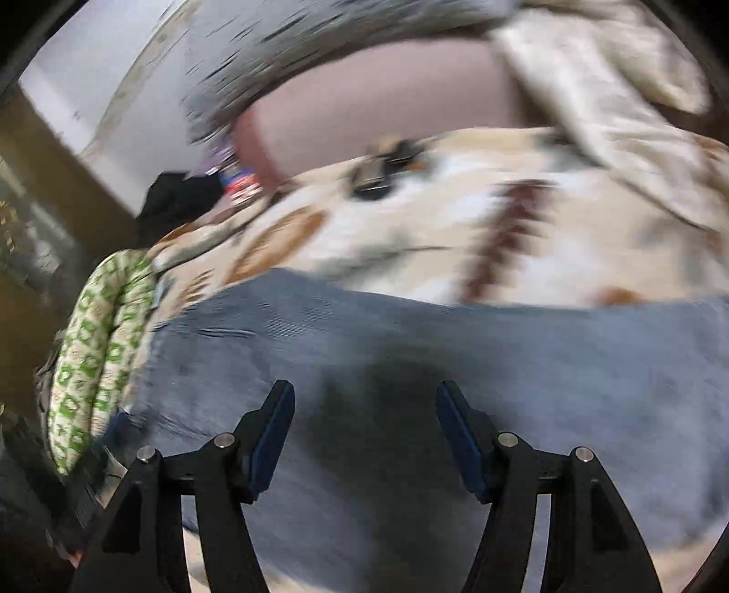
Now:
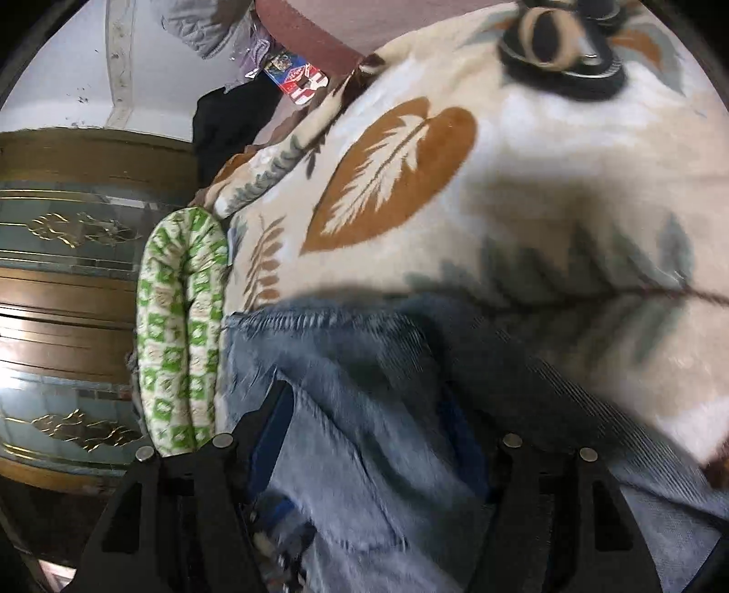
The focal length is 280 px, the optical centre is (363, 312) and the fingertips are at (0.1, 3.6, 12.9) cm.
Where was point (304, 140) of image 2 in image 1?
[237, 224]
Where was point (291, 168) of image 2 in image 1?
[223, 241]
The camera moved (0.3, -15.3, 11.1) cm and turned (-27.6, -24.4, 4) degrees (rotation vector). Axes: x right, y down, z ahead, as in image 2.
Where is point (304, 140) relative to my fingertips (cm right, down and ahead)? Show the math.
Match in image 1: (237, 224)
Lens distortion: too large to triangulate
Depth by eye ≈ 25.1 cm
Right of the camera ≈ -6.2 cm
Down from the camera ≈ -18.2 cm
From the fingertips = (right, down, depth) - fingertips = (-6.2, -18.2, 25.1) - (0.1, 3.6, 12.9) = (-6.3, -21.8, 12.2) cm
Between the fingers? no
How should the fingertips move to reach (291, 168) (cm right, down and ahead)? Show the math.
Match in image 1: (223, 241)
Lens distortion: too large to triangulate
Depth by eye ≈ 27.9 cm
Right of the camera ≈ -8.1 cm
Down from the camera ≈ -16.3 cm
From the fingertips = (right, down, depth) - fingertips = (-8.1, -16.3, 27.9) - (0.1, 3.6, 12.9) = (-8.2, -19.9, 15.0) cm
Between the fingers? no
